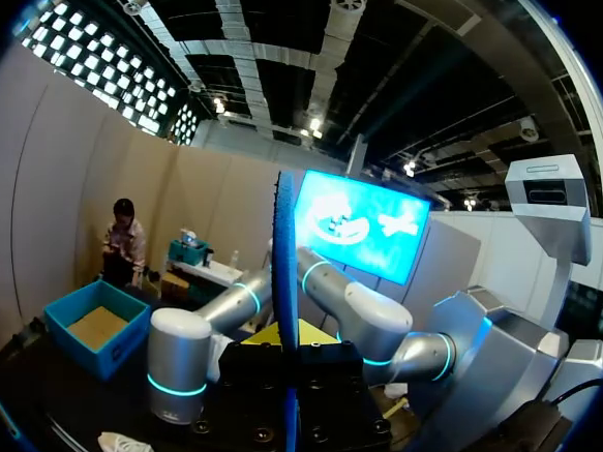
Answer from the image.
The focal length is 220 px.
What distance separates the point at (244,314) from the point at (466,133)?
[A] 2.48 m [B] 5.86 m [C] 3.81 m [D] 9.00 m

B

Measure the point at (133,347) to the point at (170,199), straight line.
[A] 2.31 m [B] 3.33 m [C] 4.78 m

A

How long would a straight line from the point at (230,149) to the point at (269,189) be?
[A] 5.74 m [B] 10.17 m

A

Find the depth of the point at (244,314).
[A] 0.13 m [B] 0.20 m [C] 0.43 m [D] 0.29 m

C

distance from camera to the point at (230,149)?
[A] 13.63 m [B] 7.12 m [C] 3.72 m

B

